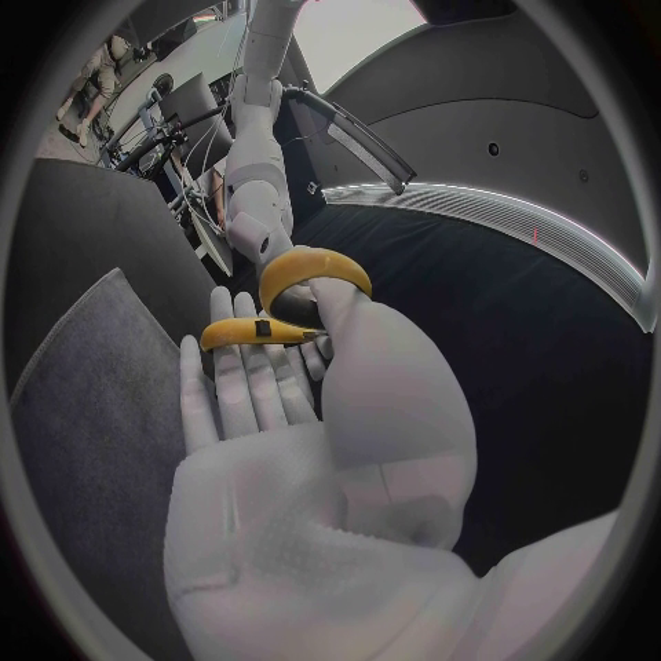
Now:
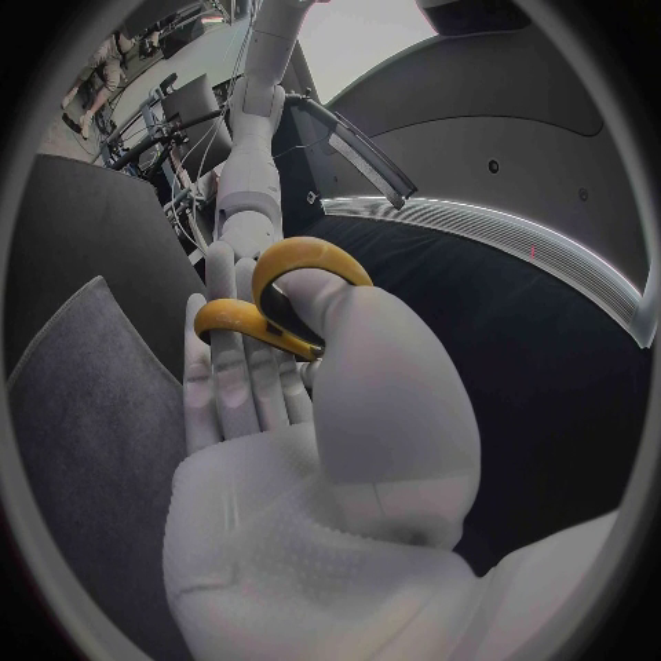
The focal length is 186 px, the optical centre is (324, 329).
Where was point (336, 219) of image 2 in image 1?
[338, 208]
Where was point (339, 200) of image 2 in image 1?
[340, 189]
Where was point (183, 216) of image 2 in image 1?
[186, 215]
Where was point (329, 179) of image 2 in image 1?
[330, 168]
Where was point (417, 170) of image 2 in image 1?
[417, 155]
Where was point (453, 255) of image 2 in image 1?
[455, 239]
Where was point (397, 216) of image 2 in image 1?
[398, 203]
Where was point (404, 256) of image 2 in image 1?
[406, 242]
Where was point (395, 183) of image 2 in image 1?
[395, 170]
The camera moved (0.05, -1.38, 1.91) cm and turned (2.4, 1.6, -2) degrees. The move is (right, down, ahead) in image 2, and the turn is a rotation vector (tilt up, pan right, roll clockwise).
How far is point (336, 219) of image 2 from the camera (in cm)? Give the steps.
Same point in image 1: (338, 208)
Lens distortion: too large to triangulate
Estimated depth ≈ 221.8 cm
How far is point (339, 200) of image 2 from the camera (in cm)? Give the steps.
Same point in image 1: (340, 189)
Lens distortion: too large to triangulate
Estimated depth ≈ 210.6 cm
